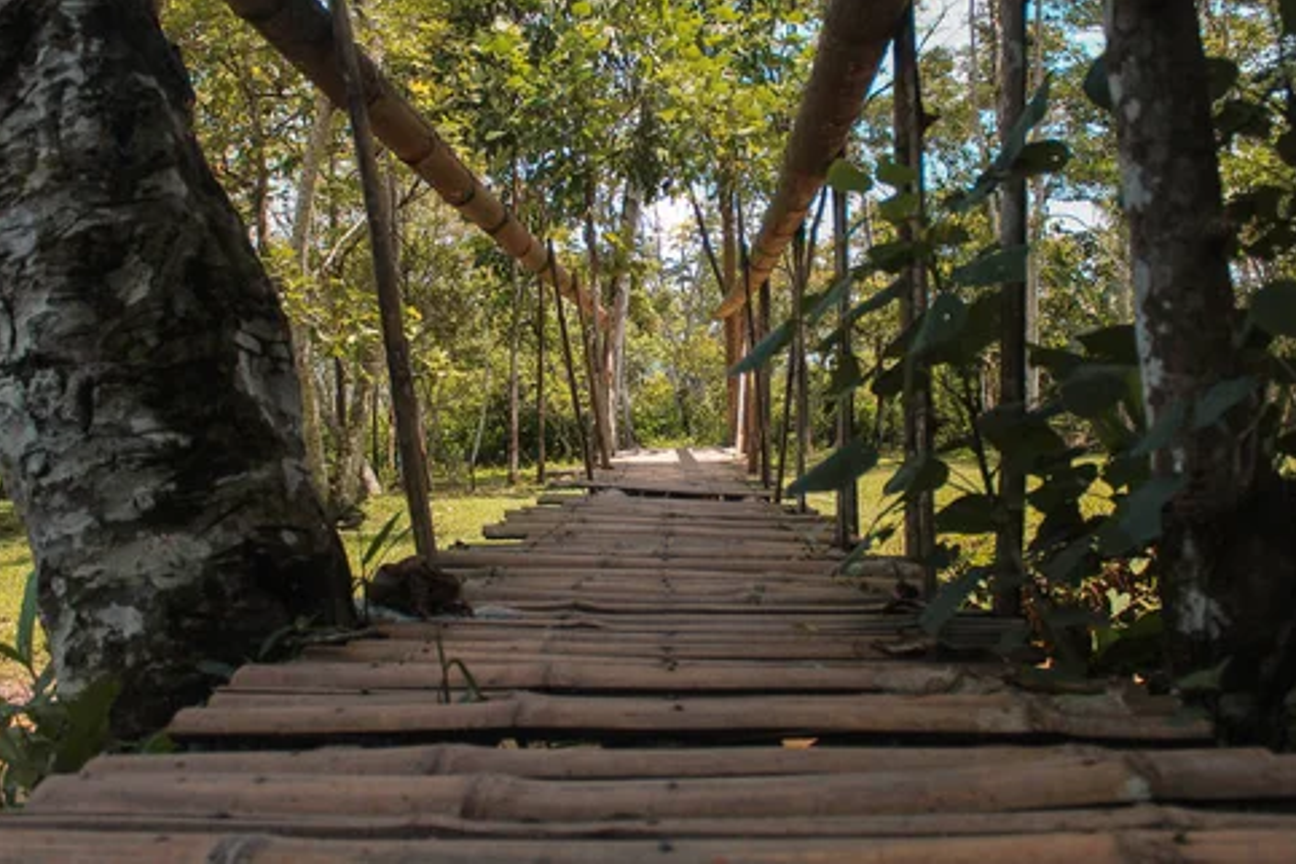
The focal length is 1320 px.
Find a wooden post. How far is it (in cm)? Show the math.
Pixel: (916, 296)
Edges: (905, 12), (927, 591)
Size in pixels = √((927 − 905)² + (591 − 12)²) = 579 px
Physical size ≈ 101.3 cm
Depth = focal length × physical size / size in pixels = 1320 × 101.3 / 579 = 230.9 cm
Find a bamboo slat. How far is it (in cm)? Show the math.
Pixel: (677, 717)
Edges: (178, 717), (1208, 733)
Size in pixels = √((1208 − 178)² + (733 − 717)²) = 1030 px
Physical size ≈ 117.8 cm
Depth = focal length × physical size / size in pixels = 1320 × 117.8 / 1030 = 151.0 cm
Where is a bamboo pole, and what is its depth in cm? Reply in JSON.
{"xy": [387, 288], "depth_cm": 260.8}
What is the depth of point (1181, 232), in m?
1.47
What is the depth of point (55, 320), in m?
1.79
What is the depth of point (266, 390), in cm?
195.1
